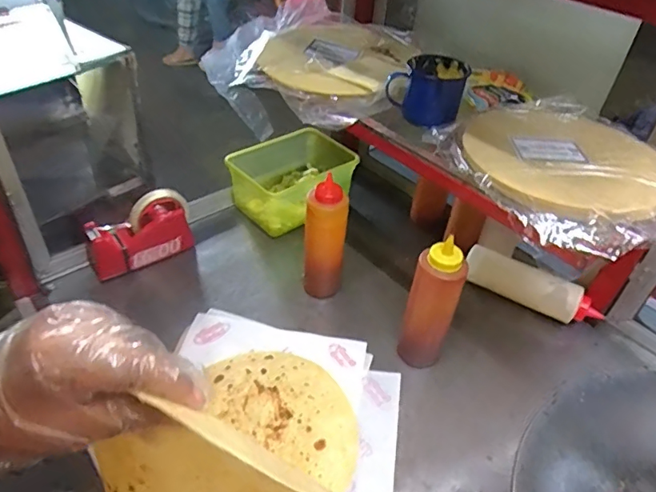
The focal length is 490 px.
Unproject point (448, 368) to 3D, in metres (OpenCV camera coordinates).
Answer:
(0.169, 0.172, 0.699)

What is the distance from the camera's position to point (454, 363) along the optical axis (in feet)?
2.323

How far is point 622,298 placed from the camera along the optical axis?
0.758m

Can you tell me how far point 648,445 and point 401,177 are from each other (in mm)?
809

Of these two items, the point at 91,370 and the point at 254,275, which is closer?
the point at 91,370

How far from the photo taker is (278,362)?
0.680 metres

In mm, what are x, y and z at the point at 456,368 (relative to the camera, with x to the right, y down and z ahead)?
(181, 173, 703)

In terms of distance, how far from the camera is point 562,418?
0.468m

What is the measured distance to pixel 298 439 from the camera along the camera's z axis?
59.8 centimetres

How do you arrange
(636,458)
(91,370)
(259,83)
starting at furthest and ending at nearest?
(259,83) → (636,458) → (91,370)

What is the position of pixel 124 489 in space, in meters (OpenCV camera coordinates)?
(-0.147, 0.176, 0.359)

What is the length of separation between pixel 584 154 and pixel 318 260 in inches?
14.63

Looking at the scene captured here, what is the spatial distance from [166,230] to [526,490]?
61.7 cm

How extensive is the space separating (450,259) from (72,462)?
149.0cm

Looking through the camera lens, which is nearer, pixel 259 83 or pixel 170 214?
pixel 259 83

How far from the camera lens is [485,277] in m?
0.797

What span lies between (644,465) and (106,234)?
0.736 m

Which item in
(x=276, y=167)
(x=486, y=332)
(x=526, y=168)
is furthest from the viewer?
(x=276, y=167)

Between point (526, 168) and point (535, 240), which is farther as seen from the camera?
point (526, 168)

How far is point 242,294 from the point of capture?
0.791m

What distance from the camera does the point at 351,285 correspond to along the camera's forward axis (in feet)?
2.685

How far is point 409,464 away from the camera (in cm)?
58.3

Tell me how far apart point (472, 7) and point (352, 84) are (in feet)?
0.967
